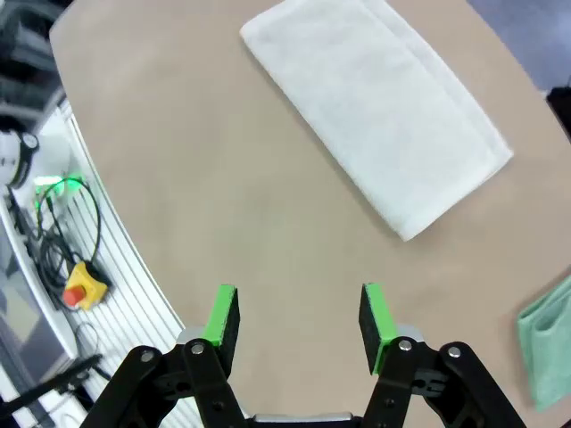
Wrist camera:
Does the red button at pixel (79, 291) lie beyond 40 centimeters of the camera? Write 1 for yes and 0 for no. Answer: 1
